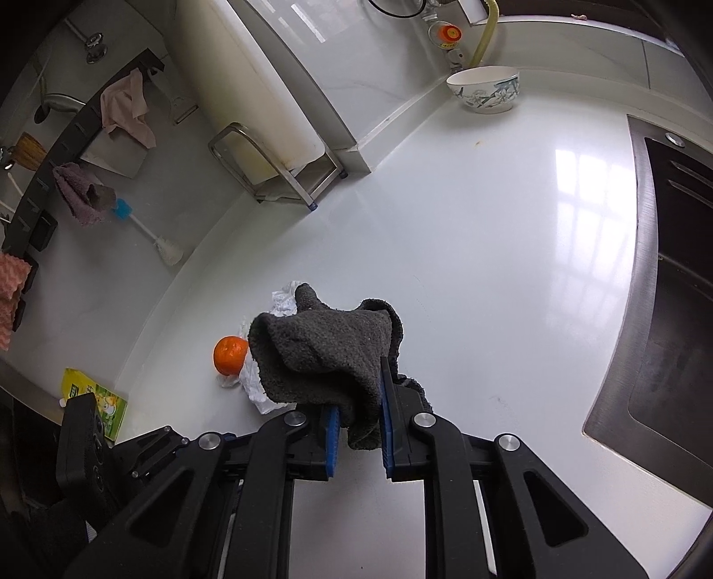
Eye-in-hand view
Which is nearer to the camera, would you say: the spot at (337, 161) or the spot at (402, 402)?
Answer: spot at (402, 402)
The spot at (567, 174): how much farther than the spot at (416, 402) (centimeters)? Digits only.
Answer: 10.1
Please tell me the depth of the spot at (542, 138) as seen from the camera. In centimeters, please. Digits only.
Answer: 22.5
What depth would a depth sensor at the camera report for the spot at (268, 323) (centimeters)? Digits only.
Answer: 7.7
